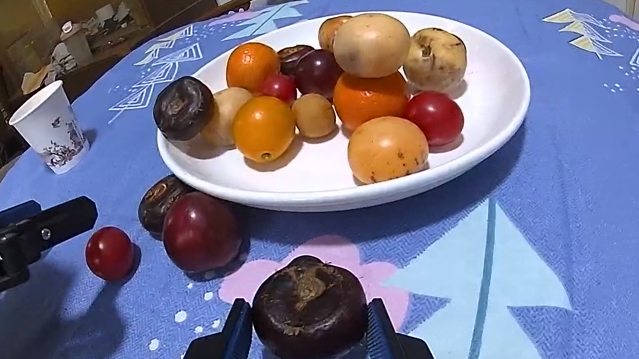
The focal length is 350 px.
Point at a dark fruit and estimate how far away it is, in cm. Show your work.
Position in the image: (309, 307)
Edges: (258, 335), (361, 284)
Size in pixels = sqrt((361 - 258)**2 + (335 - 284)**2) = 115 px
Real size ~ 4.0 cm
Distance = focal length * real size / size in pixels = 350 * 4.0 / 115 = 12.2 cm
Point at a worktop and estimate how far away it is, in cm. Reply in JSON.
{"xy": [595, 259], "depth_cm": 12.9}
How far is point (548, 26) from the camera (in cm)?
29.2
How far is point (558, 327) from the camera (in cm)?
11.6
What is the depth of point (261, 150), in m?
0.193
